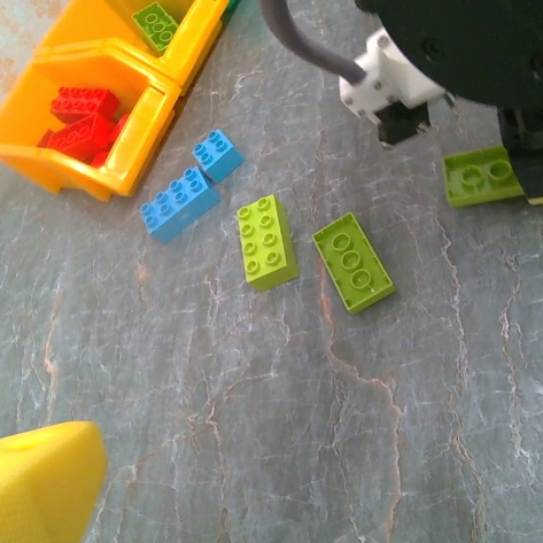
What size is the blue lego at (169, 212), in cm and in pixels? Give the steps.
Real size: about 6.5 cm
Endpoints: (147, 230), (208, 181)
Apparent size = sqrt((208 - 147)^2 + (230 - 181)^2) = 78 px
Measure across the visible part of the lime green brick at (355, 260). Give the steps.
Real size: about 3.2 cm
Endpoints: (331, 275), (374, 250)
Apparent size = sqrt((374 - 331)^2 + (275 - 250)^2) = 50 px
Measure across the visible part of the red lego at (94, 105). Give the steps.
Real size: about 7.0 cm
Endpoints: (51, 105), (118, 105)
Apparent size = 118 - 51 = 67 px
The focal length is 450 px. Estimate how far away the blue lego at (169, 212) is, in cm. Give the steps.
Distance = focal length * real size / apparent size = 450 * 6.5 / 78 = 37.5 cm
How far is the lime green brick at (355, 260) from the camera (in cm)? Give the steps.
Distance = focal length * real size / apparent size = 450 * 3.2 / 50 = 28.8 cm
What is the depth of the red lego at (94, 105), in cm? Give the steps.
Distance = focal length * real size / apparent size = 450 * 7.0 / 67 = 47.0 cm
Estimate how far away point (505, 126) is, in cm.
19.5
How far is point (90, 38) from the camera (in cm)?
50.9
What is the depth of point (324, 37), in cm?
41.2
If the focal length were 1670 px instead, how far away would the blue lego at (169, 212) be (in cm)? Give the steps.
Distance = focal length * real size / apparent size = 1670 * 6.5 / 78 = 139.2 cm
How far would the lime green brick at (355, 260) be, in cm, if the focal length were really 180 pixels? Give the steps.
Distance = focal length * real size / apparent size = 180 * 3.2 / 50 = 11.5 cm
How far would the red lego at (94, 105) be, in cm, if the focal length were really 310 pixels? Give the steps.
Distance = focal length * real size / apparent size = 310 * 7.0 / 67 = 32.4 cm
